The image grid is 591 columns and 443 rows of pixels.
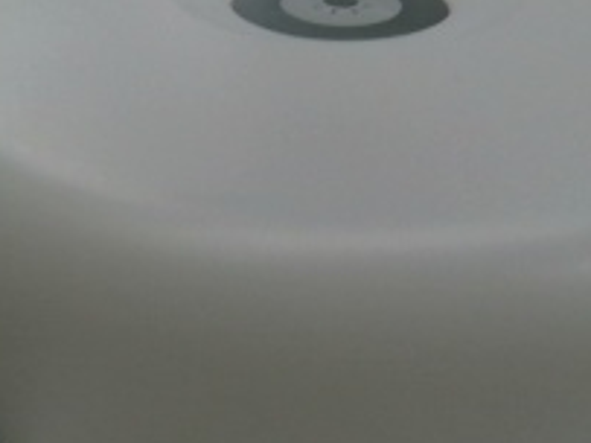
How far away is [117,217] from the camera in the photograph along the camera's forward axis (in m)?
0.048

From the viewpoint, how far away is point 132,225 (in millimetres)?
47

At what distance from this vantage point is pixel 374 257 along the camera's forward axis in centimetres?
4.7

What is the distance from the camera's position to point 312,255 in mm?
47

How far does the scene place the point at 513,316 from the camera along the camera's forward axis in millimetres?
49

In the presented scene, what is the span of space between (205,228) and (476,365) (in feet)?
0.076

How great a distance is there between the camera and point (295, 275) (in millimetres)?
47

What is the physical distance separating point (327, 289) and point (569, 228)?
0.063ft

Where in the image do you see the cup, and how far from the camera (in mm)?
[347, 281], 47 mm

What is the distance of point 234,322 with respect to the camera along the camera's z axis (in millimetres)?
47

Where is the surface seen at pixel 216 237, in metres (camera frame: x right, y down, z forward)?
(-0.006, 0.001, 0.047)

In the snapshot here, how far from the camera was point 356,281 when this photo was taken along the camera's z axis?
4.7 cm

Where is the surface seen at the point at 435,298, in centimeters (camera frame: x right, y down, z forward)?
(1.0, 0.6, 4.8)
